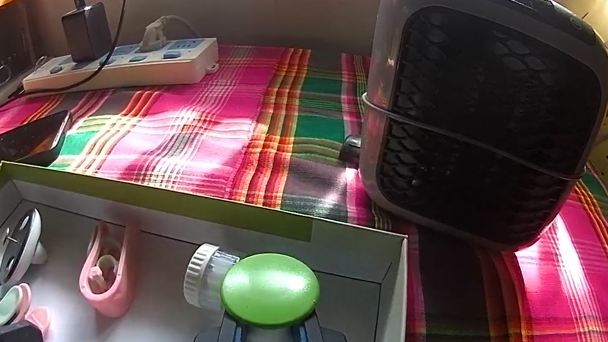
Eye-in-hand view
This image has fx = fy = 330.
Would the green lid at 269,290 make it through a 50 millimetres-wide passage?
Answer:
Yes
